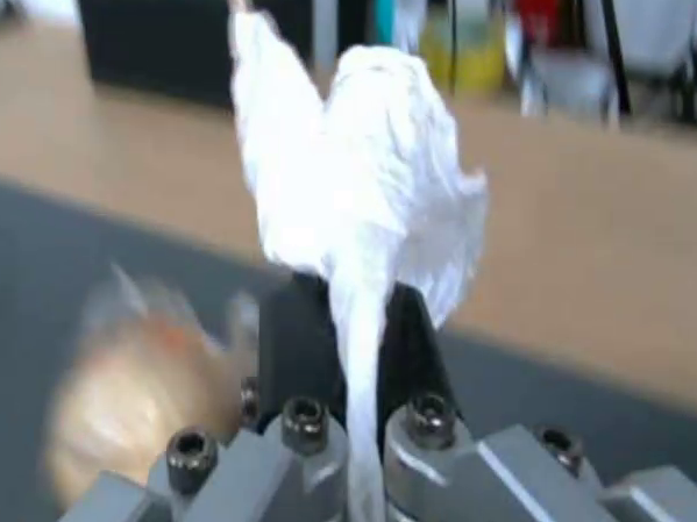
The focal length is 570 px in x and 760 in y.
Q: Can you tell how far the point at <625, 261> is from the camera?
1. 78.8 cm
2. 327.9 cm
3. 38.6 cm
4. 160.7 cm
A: 3. 38.6 cm
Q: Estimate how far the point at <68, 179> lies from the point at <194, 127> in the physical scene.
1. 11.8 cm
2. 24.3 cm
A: 1. 11.8 cm
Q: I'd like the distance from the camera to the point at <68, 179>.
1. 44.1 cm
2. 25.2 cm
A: 1. 44.1 cm
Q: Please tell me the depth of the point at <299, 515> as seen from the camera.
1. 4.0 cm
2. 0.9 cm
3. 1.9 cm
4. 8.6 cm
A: 4. 8.6 cm
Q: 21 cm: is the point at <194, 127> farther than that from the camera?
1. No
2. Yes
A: 2. Yes
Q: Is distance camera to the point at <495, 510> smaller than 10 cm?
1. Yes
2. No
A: 1. Yes
